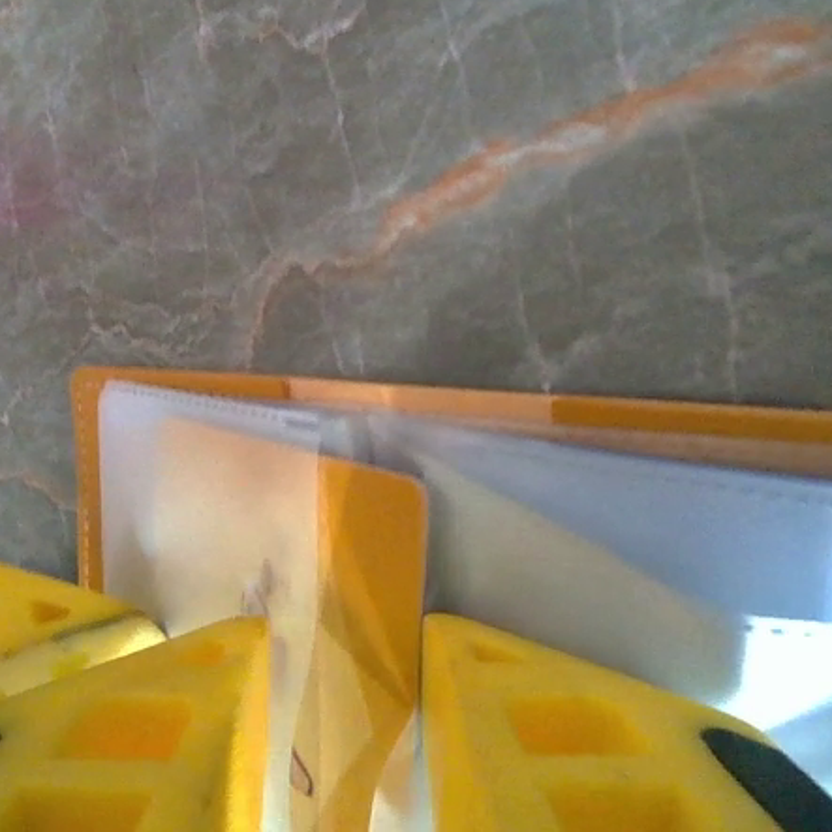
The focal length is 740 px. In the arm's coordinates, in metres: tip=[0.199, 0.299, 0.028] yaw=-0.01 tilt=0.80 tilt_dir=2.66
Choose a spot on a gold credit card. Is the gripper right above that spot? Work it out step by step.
Gold credit card: at (372, 570)
Going straight down, the gripper lands at: (364, 642)
Gap right in the image ≈ 0.001 m
Gap up in the image ≈ 0.010 m
Image right, in the arm's axes = (cos(yaw), sin(yaw)) = (cos(-0.01), sin(-0.01)) = (1.000, -0.010)
Image up, in the arm's axes = (-sin(yaw), cos(yaw)) = (0.010, 1.000)
Move = gap right × image right + gap up × image up = 0.001 × (1.000, -0.010) + 0.010 × (0.010, 1.000) = (0.001, 0.010) m
Goal = tip + move = (0.199, 0.299) + (0.001, 0.010) = (0.200, 0.309) m
Distance to move = √(0.001² + 0.010²) = 0.010 m
Lined up (within 0.02 m)? 0.010 < 0.02, so yes
